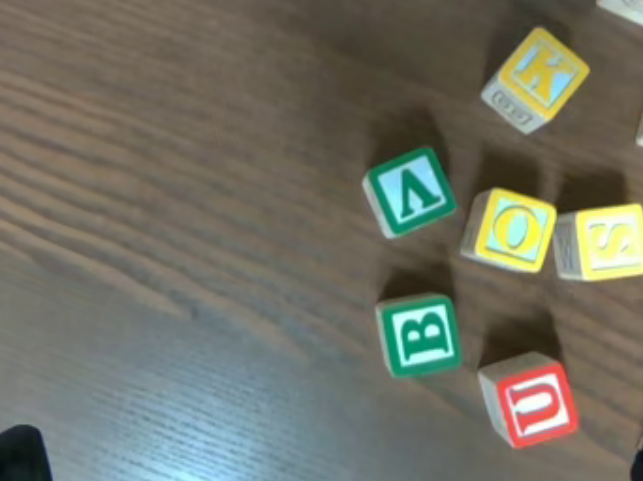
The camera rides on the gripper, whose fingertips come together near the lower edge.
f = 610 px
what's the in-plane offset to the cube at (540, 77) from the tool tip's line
For a straight-on approach to the cube at (540, 77), shift the end effector 8.7 cm right and 2.2 cm up.
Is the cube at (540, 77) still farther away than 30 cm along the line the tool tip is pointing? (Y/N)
N.
